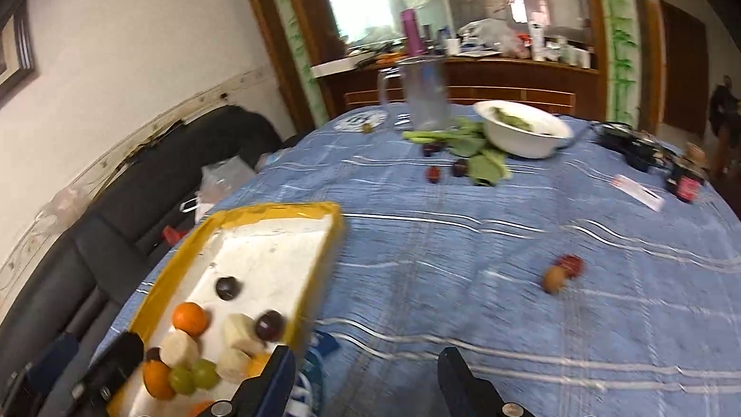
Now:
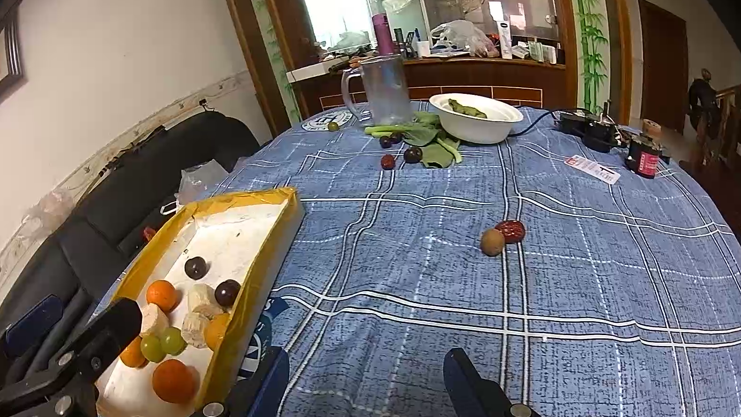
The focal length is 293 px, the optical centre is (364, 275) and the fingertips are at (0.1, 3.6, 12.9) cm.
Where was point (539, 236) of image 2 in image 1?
[595, 272]
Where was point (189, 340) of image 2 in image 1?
[226, 376]
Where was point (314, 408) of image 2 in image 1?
out of view
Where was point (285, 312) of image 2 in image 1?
[335, 353]
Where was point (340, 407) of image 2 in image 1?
out of view
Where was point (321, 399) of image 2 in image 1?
out of view
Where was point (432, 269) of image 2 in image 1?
[494, 309]
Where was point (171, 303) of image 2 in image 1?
[201, 328]
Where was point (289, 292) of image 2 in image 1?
[339, 328]
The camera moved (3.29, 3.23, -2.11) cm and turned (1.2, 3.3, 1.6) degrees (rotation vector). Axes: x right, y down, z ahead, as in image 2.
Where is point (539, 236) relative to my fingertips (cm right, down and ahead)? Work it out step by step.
Match in image 1: (595, 272)
Lens distortion: too large to triangulate
Estimated depth ≈ 23.6 cm
Right of the camera ≈ 16.2 cm
Down from the camera ≈ -3.6 cm
From the fingertips = (right, down, depth) - fingertips = (16.2, -3.6, 23.6) - (0.1, 3.6, 12.9) = (16.1, -7.2, 10.7) cm
Between the fingers? no
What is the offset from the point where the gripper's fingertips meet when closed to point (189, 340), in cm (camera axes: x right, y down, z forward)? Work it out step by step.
Match in image 1: (226, 376)
Lens distortion: too large to triangulate
Estimated depth ≈ 21.5 cm
Right of the camera ≈ -15.0 cm
Down from the camera ≈ 5.6 cm
From the fingertips = (right, down, depth) - fingertips = (-15.0, 5.6, 21.5) - (0.1, 3.6, 12.9) = (-15.1, 2.0, 8.6) cm
Between the fingers? no
